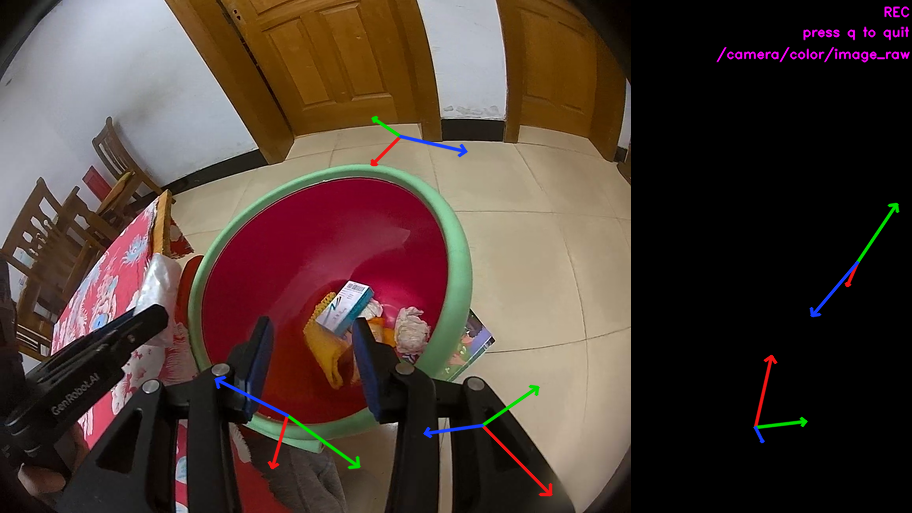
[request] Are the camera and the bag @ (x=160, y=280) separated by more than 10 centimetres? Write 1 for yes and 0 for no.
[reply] 1
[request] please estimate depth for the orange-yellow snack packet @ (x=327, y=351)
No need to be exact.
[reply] 32 centimetres.
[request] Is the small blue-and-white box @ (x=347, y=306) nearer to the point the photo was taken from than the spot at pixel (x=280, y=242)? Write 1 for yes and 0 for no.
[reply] 0
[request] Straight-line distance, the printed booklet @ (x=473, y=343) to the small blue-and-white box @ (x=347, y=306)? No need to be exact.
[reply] 22 centimetres.
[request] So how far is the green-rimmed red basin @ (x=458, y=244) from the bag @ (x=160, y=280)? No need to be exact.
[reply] 21 centimetres.
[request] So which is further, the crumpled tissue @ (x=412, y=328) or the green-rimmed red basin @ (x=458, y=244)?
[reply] The crumpled tissue.
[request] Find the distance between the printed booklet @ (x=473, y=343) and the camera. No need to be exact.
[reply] 31 centimetres.
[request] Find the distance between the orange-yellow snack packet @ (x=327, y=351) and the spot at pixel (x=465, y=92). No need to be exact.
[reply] 114 centimetres.
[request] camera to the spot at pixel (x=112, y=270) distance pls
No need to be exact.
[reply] 30 centimetres.
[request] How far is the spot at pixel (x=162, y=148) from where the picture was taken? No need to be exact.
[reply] 131 centimetres.
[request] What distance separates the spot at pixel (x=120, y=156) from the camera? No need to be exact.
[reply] 122 centimetres.
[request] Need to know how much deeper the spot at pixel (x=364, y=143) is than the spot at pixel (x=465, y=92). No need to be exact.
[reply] 43 centimetres.
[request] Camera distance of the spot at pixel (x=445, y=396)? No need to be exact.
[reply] 7 centimetres.
